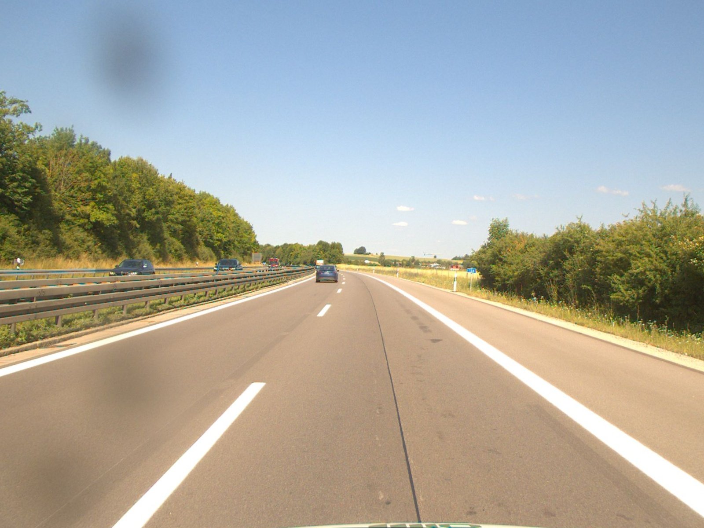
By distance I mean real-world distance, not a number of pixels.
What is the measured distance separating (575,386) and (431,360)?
9.57ft

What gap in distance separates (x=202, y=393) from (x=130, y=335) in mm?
7265

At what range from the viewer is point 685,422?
6.86 meters

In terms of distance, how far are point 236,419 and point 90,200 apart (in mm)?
61510

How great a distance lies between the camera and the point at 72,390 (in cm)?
879

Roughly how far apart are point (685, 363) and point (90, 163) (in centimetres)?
6367

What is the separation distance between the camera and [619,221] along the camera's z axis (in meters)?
25.0

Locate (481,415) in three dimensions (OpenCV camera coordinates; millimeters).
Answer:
(1318, 1469, 7201)

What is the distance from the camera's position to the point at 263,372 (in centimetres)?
1007

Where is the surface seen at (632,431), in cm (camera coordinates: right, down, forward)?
(264, 150, 657)

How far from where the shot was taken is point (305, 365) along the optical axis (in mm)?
10875

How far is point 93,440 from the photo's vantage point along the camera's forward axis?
20.6 feet

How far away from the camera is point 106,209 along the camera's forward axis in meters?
68.2

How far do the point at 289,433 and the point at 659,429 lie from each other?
11.4 ft

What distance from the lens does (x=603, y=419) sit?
707 centimetres

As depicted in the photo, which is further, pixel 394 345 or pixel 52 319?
pixel 52 319

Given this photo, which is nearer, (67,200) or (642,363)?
(642,363)

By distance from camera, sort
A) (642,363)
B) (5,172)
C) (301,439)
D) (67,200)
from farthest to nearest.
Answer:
(67,200) > (5,172) > (642,363) > (301,439)

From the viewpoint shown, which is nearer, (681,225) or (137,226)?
(681,225)

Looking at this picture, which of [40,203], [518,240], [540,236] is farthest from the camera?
[40,203]

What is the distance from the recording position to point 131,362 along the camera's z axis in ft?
36.1

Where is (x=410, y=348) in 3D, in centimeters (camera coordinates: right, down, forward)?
(108, 148, 1306)

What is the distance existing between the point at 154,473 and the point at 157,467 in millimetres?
210
